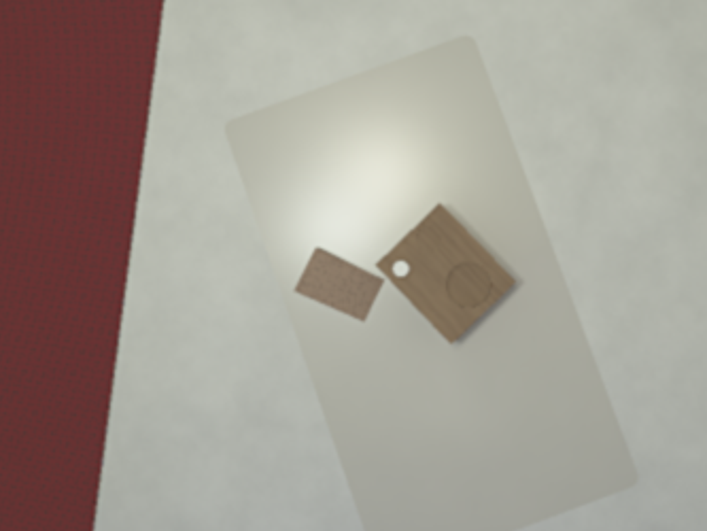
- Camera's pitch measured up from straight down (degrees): 6
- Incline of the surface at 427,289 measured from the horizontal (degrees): 0
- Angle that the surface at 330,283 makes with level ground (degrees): 22
